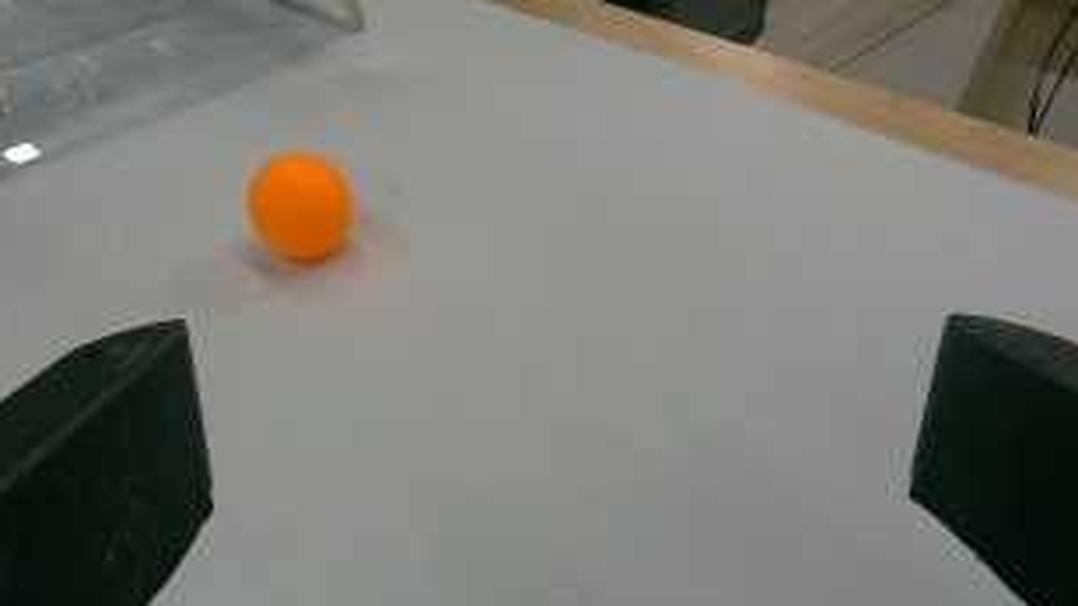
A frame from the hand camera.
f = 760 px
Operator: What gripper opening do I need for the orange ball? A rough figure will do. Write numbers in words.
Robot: Four centimetres.
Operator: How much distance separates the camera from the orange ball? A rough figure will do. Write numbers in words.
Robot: Twenty-eight centimetres.
